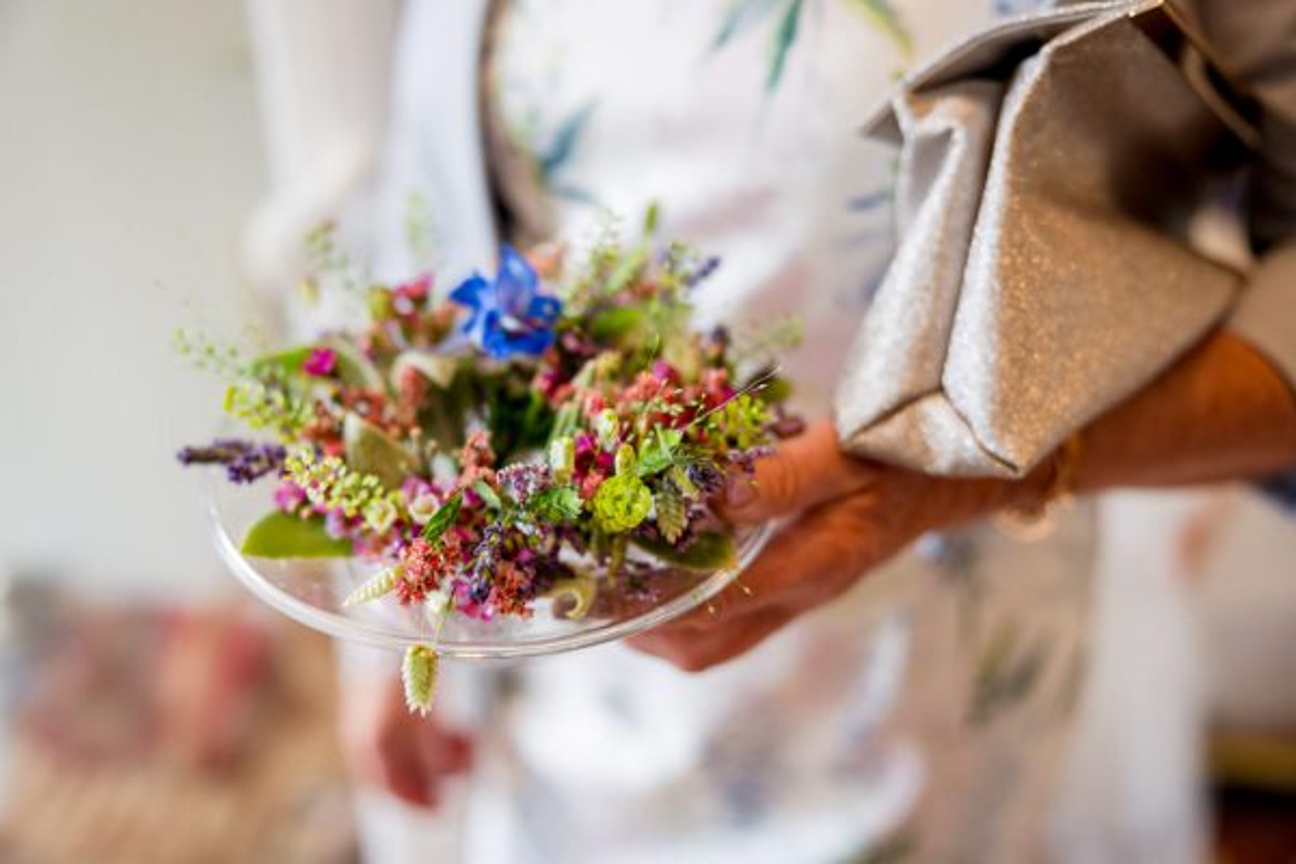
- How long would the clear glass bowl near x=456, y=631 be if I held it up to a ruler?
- The longest side of the clear glass bowl near x=456, y=631 is approximately 7.3in.
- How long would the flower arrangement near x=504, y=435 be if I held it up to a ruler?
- The longest side of the flower arrangement near x=504, y=435 is approximately 8.8in.
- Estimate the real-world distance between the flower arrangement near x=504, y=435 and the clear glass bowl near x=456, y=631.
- The direct distance between the flower arrangement near x=504, y=435 and the clear glass bowl near x=456, y=631 works out to 3.5in.
